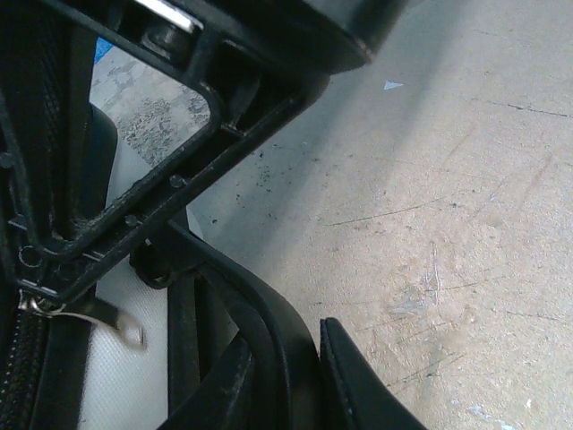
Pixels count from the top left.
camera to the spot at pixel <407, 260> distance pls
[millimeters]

173 millimeters.

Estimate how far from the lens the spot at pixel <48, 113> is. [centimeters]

7 centimeters.

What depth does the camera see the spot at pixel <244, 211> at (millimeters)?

234 millimeters.

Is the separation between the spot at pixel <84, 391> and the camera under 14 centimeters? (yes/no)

Yes.

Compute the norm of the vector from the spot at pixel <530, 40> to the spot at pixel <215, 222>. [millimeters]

239 millimeters.

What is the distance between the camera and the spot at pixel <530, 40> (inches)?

9 inches.

